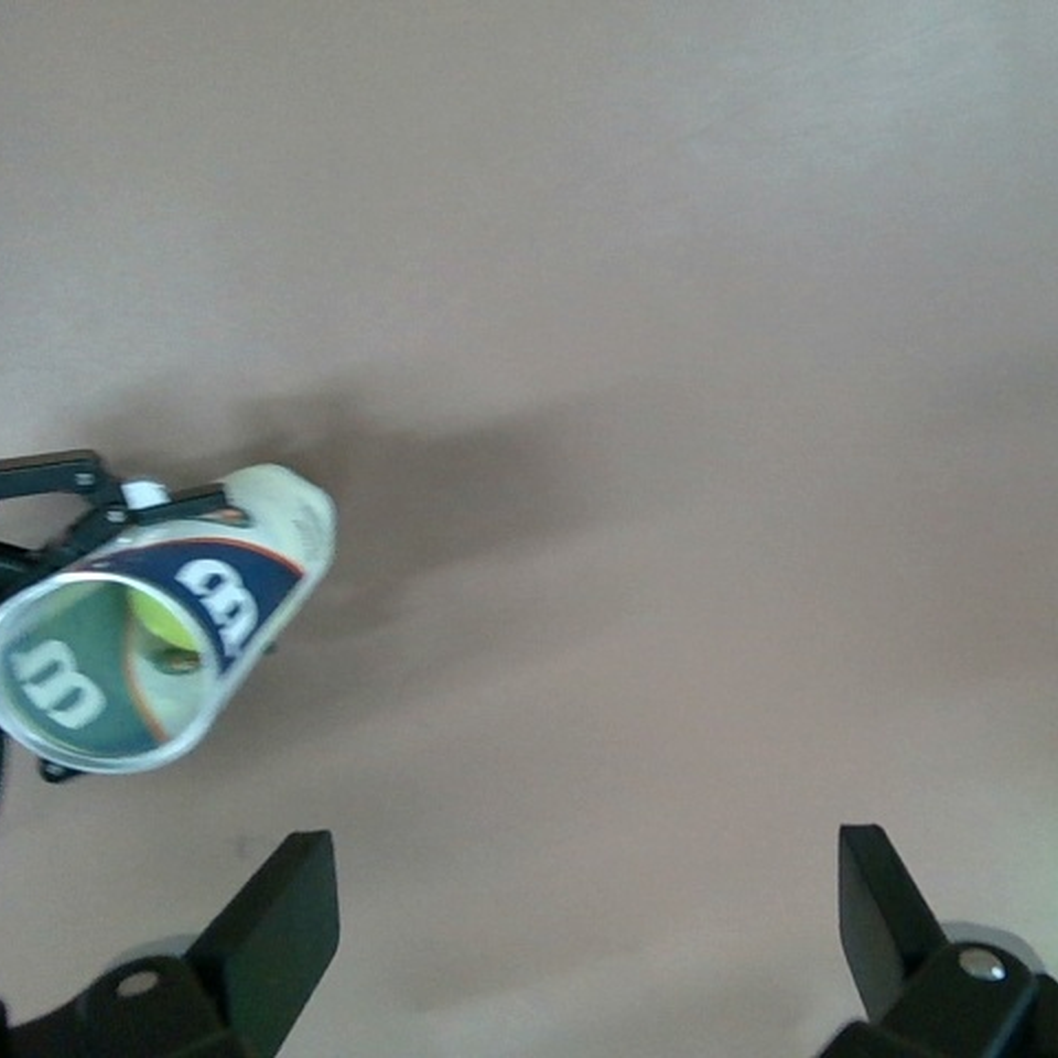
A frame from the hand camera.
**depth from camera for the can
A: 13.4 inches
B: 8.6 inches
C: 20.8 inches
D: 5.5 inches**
A

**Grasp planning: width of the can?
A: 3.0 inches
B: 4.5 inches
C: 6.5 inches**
A

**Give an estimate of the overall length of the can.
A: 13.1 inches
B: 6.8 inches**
B

